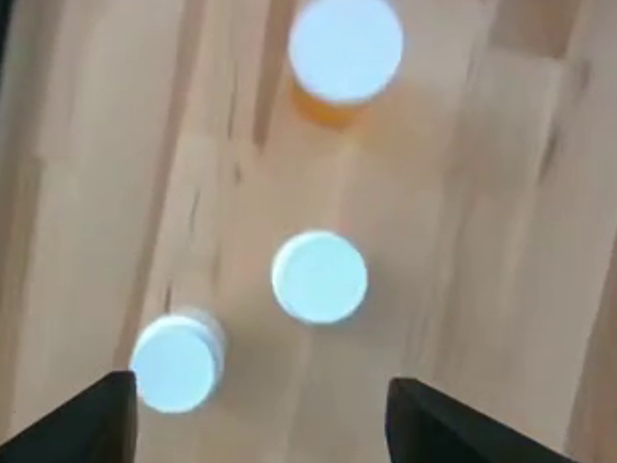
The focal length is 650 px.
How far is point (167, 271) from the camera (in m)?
0.332
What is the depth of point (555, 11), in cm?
31.1
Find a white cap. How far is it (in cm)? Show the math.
Pixel: (349, 31)
Edges: (304, 88), (388, 4)
Size in pixels = sqrt((388 - 304)**2 + (88 - 4)**2) = 119 px
True size ~ 4.6 cm
Distance from the camera = focal length * true size / size in pixels = 650 * 4.6 / 119 = 25.1 cm
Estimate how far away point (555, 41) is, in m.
0.312
